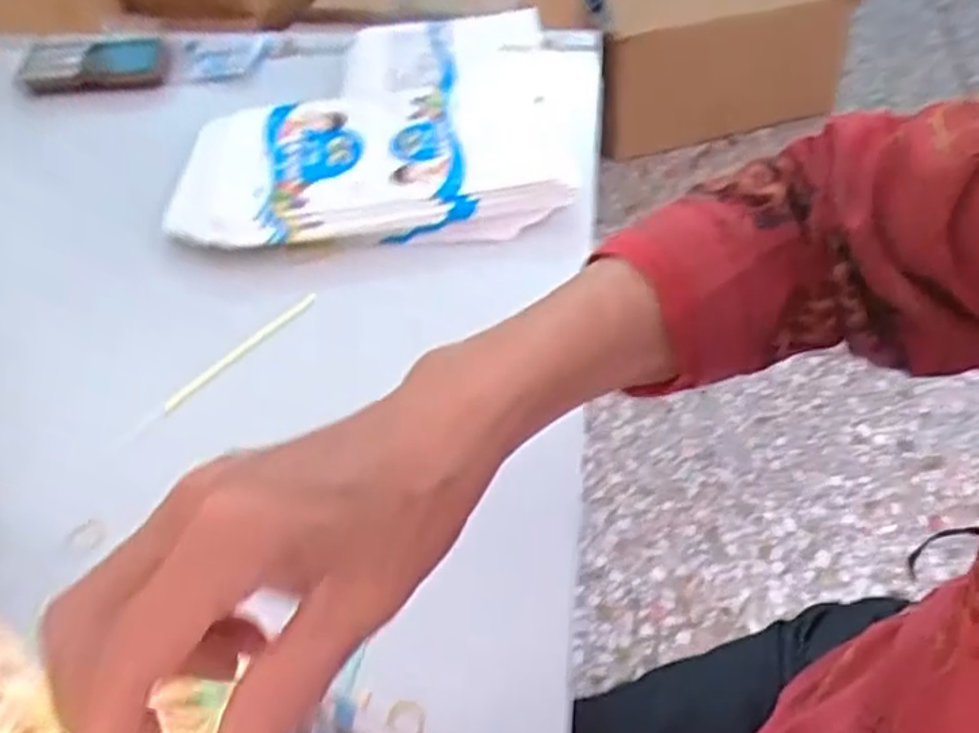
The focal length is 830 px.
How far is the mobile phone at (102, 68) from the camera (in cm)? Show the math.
Opposite edges: (17, 70), (170, 60)
Real size across the line of sight ≈ 13.8 cm
Size in the image = √((170 − 17)² + (70 − 60)²) = 153 px
Depth = focal length × real size / size in the image = 830 × 13.8 / 153 = 74.9 cm
